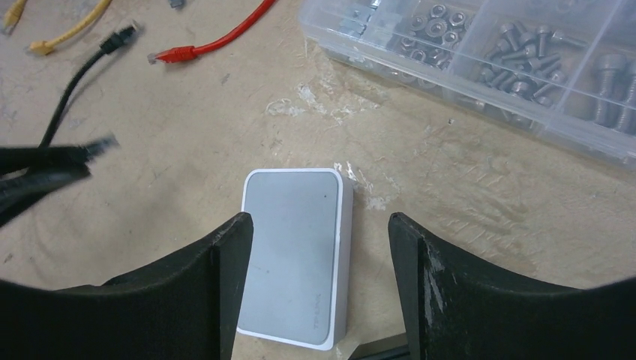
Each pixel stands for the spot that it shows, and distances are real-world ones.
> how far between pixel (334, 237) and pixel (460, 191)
0.078m
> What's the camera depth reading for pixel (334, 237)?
0.187m
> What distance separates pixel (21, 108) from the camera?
0.378m
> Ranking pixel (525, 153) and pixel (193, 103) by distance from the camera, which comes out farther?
pixel (193, 103)
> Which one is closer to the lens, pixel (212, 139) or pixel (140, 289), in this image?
pixel (140, 289)
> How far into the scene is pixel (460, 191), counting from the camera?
0.187m
